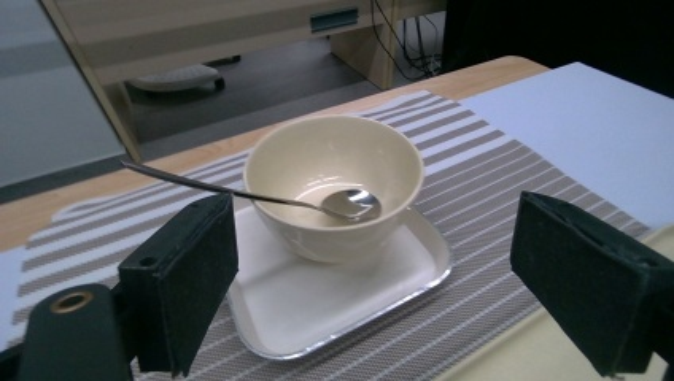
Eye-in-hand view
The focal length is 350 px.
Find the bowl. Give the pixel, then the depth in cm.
(334,183), 29.0 centimetres
